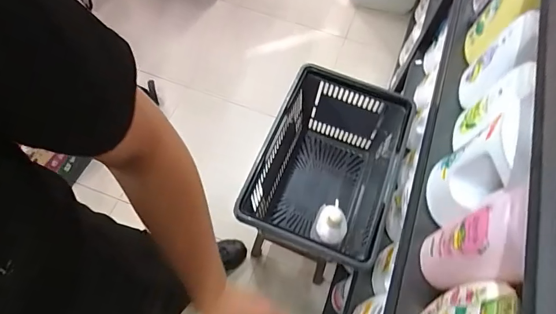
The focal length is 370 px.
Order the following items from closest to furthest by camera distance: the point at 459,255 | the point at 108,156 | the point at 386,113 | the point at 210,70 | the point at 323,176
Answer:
the point at 108,156 → the point at 459,255 → the point at 386,113 → the point at 323,176 → the point at 210,70

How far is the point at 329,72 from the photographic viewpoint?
102.4 centimetres

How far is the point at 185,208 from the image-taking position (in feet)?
1.44

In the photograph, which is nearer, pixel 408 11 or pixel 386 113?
pixel 386 113

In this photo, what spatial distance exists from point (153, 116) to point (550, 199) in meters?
0.36

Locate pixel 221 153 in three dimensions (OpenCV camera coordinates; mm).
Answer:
(-270, -15, 1780)

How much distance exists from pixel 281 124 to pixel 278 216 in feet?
0.98

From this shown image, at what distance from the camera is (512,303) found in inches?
13.79

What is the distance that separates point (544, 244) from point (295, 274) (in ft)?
3.86

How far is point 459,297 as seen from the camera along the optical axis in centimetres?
44.1

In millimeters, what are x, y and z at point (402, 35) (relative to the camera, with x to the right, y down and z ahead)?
(682, -663, 2037)

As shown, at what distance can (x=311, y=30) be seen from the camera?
2.13m

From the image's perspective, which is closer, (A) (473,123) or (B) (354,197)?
(A) (473,123)

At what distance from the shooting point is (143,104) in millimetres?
364

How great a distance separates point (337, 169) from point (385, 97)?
271 mm

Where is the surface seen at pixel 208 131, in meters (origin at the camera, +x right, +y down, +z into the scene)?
(-0.332, -0.124, 1.786)

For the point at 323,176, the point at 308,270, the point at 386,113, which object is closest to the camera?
the point at 386,113

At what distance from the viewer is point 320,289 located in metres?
1.38

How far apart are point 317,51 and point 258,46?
1.247 feet

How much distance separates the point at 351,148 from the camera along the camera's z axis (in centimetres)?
119.7

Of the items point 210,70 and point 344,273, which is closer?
point 344,273

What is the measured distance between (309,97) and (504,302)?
824 mm

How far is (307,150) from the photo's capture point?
1200mm
